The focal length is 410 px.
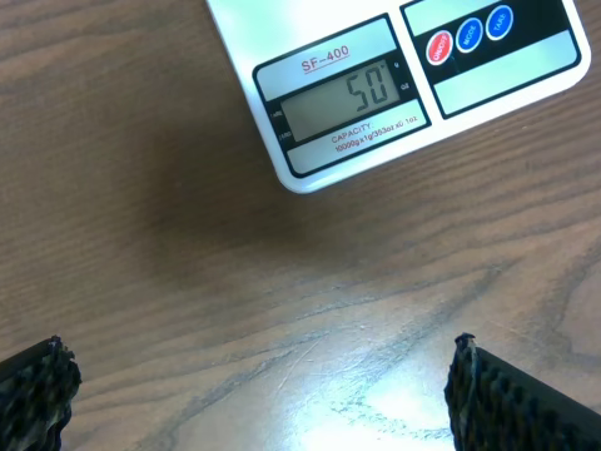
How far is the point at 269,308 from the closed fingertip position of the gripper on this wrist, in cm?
10.1

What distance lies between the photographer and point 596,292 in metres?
0.201

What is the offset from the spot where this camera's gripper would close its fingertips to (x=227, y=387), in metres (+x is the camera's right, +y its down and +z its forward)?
(-0.025, 0.044, 0.097)

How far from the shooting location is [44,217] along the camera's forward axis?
195mm

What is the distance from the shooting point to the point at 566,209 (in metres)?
0.204

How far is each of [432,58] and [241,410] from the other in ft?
0.610

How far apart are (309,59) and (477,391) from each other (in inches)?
5.93

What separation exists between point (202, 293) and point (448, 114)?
0.142 meters

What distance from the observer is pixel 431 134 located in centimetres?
19.0

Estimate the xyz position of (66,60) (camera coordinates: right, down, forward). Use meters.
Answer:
(-0.123, -0.087, 0.202)

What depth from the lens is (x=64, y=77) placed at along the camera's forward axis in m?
0.202

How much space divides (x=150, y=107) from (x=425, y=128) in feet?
0.440

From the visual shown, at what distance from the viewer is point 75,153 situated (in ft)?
0.651

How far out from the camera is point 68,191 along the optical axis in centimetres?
19.7

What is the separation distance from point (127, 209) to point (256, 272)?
7.2 centimetres

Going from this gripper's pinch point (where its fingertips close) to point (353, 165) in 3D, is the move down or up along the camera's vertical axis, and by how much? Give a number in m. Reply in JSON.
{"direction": "up", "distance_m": 0.061}

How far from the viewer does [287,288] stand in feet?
0.645

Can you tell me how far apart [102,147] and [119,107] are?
0.074 ft

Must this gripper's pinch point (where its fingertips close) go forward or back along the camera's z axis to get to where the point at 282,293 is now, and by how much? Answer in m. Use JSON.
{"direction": "forward", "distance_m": 0.102}

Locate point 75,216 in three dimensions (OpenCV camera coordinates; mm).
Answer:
(-114, -5, 196)

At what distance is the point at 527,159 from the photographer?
20.5 cm

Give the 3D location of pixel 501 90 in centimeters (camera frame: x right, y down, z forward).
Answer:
(9.0, -6.1, 19.2)
